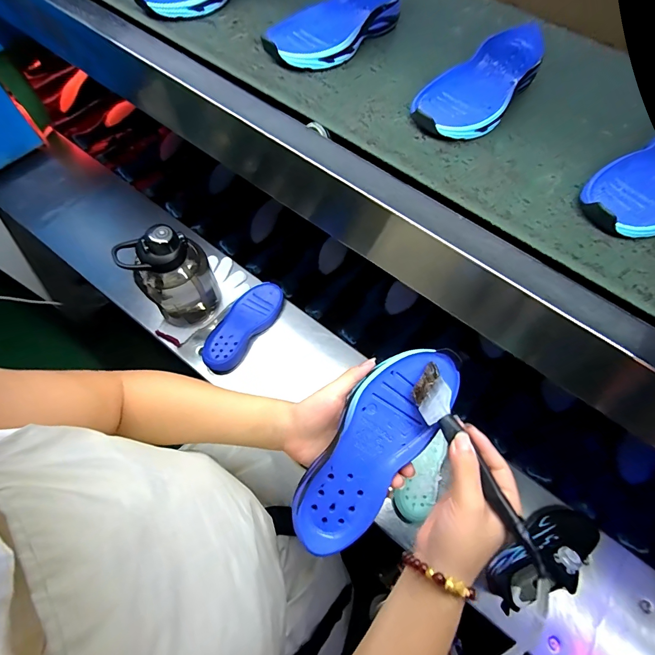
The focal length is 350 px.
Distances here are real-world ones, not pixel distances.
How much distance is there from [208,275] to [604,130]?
0.687 metres

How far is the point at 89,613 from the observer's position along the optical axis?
15.2cm

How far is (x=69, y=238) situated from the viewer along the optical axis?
0.850 m

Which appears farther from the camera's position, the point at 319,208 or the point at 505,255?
the point at 319,208

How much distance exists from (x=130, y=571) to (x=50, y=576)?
0.036m

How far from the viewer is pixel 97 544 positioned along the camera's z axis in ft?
0.562

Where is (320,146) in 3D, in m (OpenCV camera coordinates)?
(-0.007, -0.203, 0.394)

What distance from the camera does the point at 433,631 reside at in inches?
10.17

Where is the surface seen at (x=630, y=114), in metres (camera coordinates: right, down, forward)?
(0.390, -0.274, 0.453)

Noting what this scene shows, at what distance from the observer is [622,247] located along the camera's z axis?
357 millimetres

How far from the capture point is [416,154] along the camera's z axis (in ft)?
1.302

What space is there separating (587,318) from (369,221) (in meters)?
0.570

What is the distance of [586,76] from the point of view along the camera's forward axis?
47.0 centimetres

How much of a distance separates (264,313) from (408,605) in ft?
1.862

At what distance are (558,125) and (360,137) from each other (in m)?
0.250

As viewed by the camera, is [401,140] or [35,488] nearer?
[35,488]

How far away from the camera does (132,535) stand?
19.0 cm

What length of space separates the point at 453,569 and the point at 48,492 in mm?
267

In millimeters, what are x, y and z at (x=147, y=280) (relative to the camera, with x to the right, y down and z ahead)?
(-323, -84, 633)

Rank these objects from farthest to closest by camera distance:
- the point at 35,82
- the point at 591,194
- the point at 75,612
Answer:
the point at 35,82
the point at 591,194
the point at 75,612

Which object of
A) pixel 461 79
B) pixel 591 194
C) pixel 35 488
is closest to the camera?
pixel 35 488

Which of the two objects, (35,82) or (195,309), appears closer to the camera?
(195,309)

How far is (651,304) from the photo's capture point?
1.086ft
